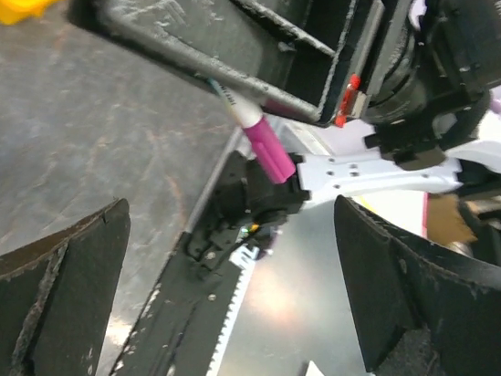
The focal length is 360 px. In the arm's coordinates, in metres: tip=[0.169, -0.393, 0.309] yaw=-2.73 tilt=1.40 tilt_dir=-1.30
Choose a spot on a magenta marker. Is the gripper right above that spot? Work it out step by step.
Magenta marker: at (269, 151)
Spot straight below the gripper: (41, 289)
Gap right in the image ≈ 0.008 m
Gap up in the image ≈ 0.023 m
Image right, in the arm's axes = (cos(yaw), sin(yaw)) = (cos(-2.73), sin(-2.73)) = (-0.916, -0.400)
Image up, in the arm's axes = (-sin(yaw), cos(yaw)) = (0.400, -0.916)
Move = gap right · image right + gap up · image up = 0.008 · (-0.916, -0.400) + 0.023 · (0.400, -0.916) = (0.002, -0.024) m
Target = tip + move = (0.169, -0.393) + (0.002, -0.024) = (0.171, -0.417) m
Length of the move = √(0.002² + (-0.024)²) = 0.024 m
Lined up (within 0.02 m)? 0.024 ≥ 0.02, so no
